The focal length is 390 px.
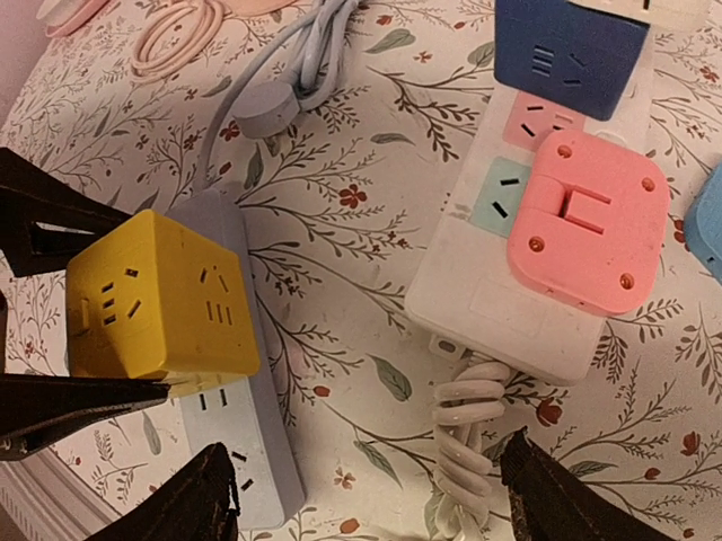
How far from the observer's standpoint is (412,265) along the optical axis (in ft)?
0.598

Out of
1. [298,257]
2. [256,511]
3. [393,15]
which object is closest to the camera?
[256,511]

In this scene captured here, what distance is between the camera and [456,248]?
147mm

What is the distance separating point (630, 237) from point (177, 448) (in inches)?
9.73

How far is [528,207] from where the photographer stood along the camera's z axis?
130mm

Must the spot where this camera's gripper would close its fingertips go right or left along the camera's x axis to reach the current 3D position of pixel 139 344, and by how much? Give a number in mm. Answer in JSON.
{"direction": "left", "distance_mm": 74}

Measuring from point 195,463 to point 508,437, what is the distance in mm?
131

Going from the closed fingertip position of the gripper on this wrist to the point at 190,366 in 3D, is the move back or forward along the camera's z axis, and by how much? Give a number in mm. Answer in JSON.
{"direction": "forward", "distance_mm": 24}

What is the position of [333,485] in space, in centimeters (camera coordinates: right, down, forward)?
(-1.4, 10.5, 16.6)

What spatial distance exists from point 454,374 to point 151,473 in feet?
0.632

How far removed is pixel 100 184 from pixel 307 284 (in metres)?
0.220

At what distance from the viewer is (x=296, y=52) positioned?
0.753ft

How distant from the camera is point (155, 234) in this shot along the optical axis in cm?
12.0

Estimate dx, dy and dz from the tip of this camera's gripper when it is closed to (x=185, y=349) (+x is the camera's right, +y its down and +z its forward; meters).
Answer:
(-0.060, -0.025, 0.022)

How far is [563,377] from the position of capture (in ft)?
0.410

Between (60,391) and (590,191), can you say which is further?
(590,191)

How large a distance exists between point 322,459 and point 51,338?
0.254m

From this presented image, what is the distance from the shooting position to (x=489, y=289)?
140mm

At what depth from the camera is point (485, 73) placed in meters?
0.197

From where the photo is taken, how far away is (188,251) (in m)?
0.137

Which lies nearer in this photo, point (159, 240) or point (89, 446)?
point (159, 240)

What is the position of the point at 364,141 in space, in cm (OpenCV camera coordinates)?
(0.1, -7.0, 20.6)

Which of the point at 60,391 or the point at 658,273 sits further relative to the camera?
the point at 658,273

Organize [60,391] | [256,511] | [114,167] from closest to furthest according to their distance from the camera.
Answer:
[60,391]
[256,511]
[114,167]

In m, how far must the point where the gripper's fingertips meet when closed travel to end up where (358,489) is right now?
0.087

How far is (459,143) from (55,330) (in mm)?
331

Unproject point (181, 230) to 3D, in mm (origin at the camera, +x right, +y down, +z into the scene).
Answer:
(-69, -14, 135)
